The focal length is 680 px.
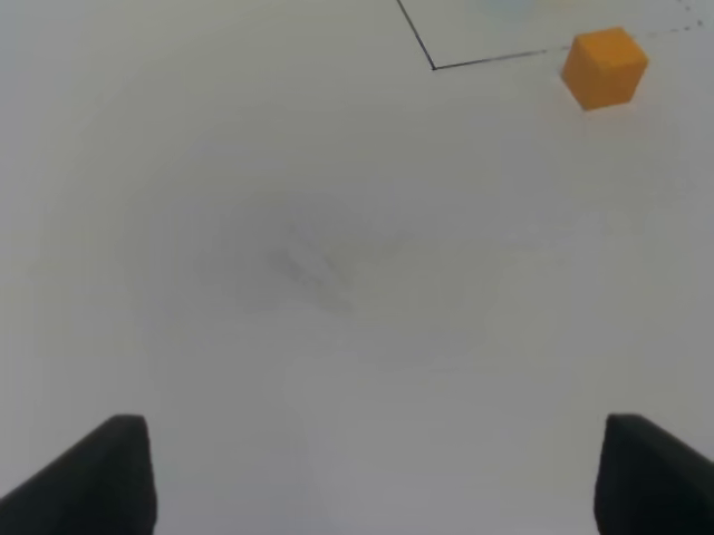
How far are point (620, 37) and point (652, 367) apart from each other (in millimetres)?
256

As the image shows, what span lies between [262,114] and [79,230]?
0.154m

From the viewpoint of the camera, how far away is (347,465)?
1.169ft

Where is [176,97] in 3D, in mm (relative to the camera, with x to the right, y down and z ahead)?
(-133, -124, 508)

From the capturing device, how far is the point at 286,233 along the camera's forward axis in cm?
44.0

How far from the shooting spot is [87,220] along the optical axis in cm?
44.2

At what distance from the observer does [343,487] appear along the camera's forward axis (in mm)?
350

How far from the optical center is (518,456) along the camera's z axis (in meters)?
0.362

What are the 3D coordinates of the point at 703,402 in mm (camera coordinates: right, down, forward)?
(194, 78, 381)

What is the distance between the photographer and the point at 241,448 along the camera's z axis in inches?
14.16

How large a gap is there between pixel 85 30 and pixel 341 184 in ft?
0.847

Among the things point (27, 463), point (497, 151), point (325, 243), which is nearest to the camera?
point (27, 463)

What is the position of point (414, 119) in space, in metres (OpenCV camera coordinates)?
(0.044, -0.107, 0.503)

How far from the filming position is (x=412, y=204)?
18.00 inches

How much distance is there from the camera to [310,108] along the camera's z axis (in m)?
0.506

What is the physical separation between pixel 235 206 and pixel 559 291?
215mm

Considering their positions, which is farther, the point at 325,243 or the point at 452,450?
the point at 325,243

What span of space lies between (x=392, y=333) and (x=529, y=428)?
0.092m

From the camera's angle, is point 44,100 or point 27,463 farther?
point 44,100

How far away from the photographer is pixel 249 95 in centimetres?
51.2

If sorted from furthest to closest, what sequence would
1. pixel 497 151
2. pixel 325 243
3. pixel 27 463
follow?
pixel 497 151, pixel 325 243, pixel 27 463

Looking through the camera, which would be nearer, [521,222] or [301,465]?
[301,465]

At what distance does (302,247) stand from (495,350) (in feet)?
0.446
